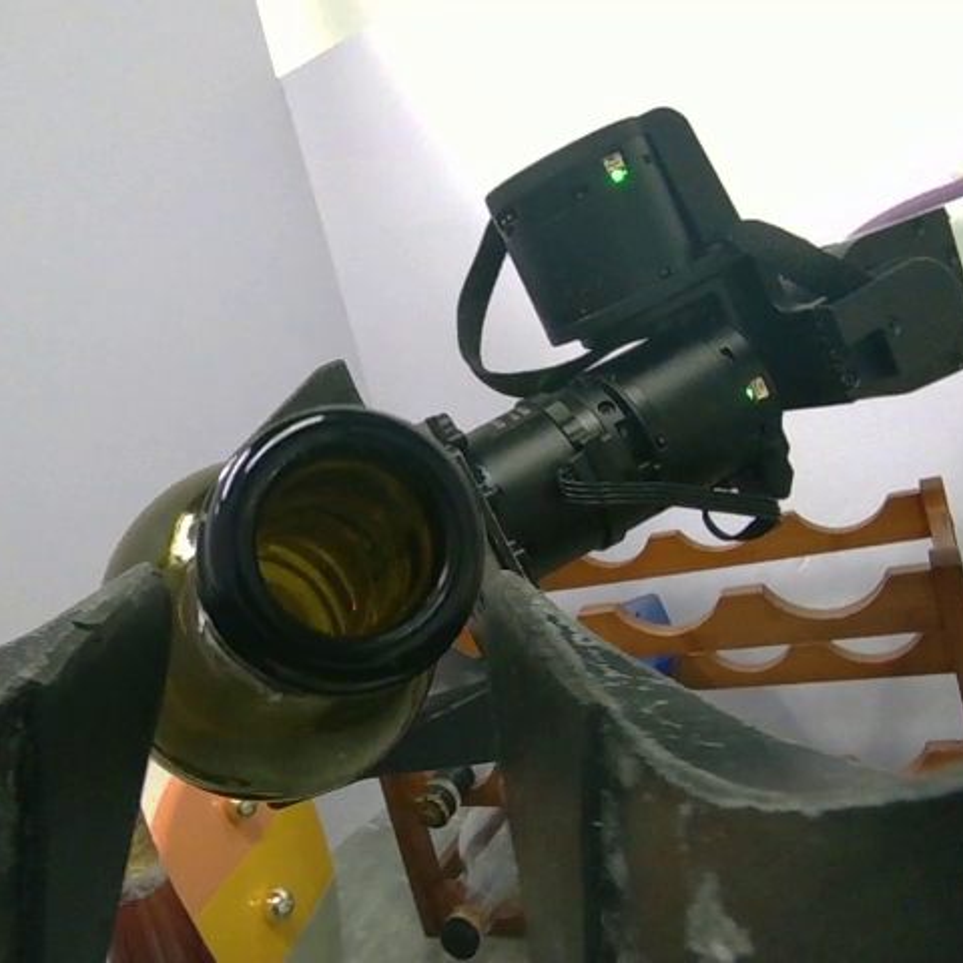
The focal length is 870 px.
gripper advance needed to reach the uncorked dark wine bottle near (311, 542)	1.2 centimeters.
